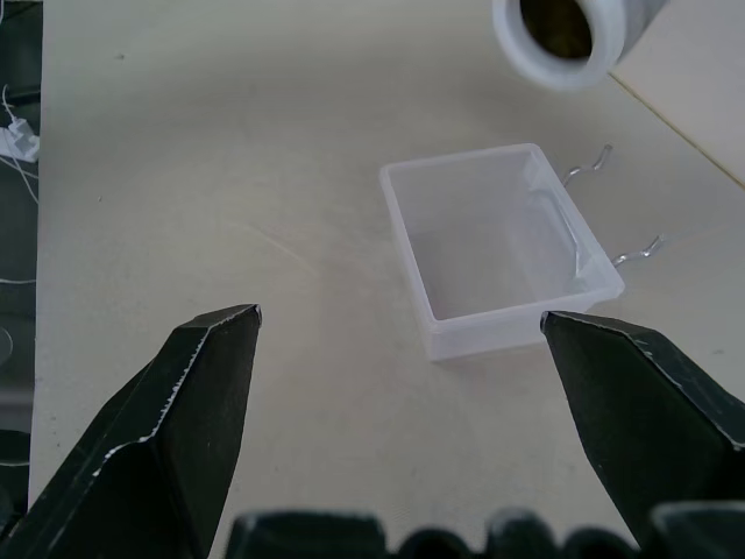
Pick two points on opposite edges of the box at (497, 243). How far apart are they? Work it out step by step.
Physical size ≈ 8.3 cm
Endpoints: (404, 270), (583, 219)
Size in pixels = sqrt((583 - 404)^2 + (270 - 219)^2) = 186 px
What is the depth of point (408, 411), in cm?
17.9
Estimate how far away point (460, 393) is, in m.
0.184
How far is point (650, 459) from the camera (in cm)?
7.0
